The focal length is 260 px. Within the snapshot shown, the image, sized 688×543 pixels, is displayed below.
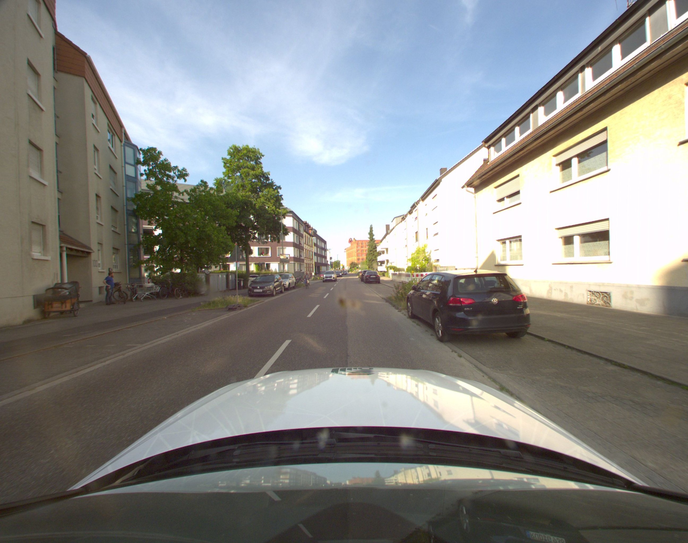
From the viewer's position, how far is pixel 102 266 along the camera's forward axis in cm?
1539

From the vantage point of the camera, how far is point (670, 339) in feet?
14.8

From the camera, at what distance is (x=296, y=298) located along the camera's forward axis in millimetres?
15064

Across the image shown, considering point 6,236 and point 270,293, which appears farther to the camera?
point 270,293

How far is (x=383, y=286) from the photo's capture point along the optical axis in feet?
80.1

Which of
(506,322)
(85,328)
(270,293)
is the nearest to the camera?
(506,322)

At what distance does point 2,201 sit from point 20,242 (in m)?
1.25

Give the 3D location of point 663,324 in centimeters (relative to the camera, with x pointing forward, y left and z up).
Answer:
(557, -681, -116)

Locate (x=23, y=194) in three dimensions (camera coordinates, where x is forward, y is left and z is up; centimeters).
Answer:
(836, 1056, 243)

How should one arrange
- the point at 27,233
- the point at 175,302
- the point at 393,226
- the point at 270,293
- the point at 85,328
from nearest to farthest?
the point at 85,328 → the point at 27,233 → the point at 175,302 → the point at 270,293 → the point at 393,226

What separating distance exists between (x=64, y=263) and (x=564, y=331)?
56.6 feet

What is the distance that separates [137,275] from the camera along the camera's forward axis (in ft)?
69.9

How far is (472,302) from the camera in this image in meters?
4.47

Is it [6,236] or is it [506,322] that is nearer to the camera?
[506,322]

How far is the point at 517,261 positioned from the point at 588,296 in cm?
385

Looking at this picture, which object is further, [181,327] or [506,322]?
[181,327]

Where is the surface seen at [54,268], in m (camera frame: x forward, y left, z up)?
(10.08, 11.52, 0.06)

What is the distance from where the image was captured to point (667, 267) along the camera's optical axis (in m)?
6.41

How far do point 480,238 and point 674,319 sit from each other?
31.7 ft

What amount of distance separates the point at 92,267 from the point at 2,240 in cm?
706

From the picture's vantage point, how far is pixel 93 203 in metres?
14.4

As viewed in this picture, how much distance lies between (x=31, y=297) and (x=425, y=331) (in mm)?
12783

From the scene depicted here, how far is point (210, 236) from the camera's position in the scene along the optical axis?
19.2 metres
